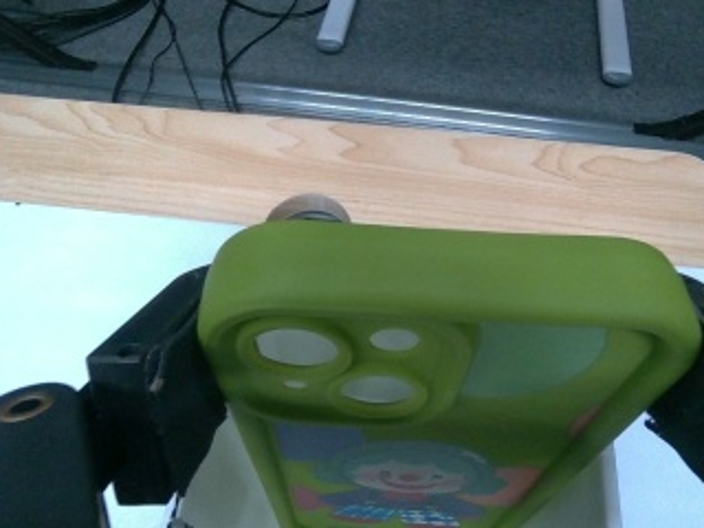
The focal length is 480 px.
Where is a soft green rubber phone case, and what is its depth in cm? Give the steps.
Position in the image: (441, 359)
Opposite edges: (216, 375), (678, 375)
Span in the image = 678 - 216 = 462 px
Real span ≈ 7.3 cm
Distance = focal length · real span / span in the image = 480 · 7.3 / 462 = 7.6 cm
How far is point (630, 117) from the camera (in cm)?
117.6
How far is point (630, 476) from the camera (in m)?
0.19
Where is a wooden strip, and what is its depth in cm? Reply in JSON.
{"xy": [203, 166], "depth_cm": 29.4}
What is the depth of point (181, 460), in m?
0.07
